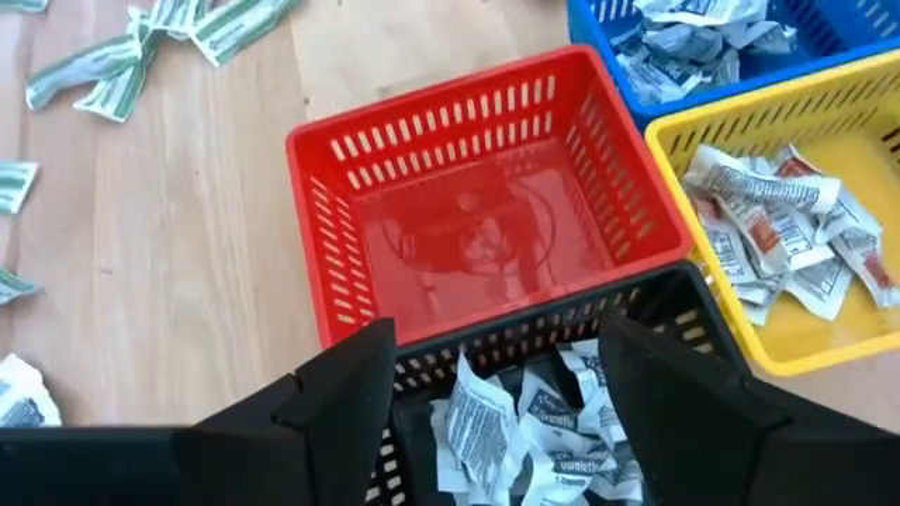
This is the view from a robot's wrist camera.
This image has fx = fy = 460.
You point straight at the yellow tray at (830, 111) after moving 17.2cm right and 4.5cm up.
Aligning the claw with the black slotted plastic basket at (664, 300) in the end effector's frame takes 8.0cm right and 2.9cm down.
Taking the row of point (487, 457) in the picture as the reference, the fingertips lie above it.
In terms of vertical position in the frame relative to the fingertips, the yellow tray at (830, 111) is further up.
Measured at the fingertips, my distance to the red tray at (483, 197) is 15.3cm.
